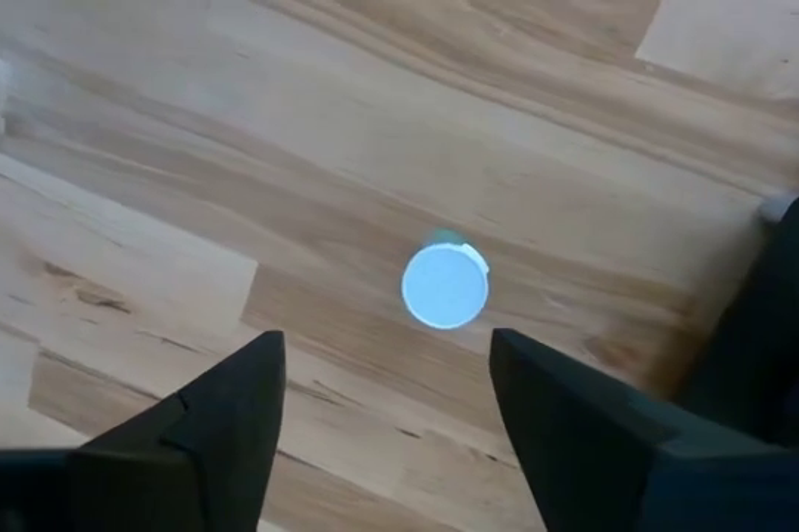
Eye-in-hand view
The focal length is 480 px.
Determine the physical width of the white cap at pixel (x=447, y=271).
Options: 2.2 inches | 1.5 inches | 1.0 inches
1.0 inches
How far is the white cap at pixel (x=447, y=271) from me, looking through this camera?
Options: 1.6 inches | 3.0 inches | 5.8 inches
5.8 inches
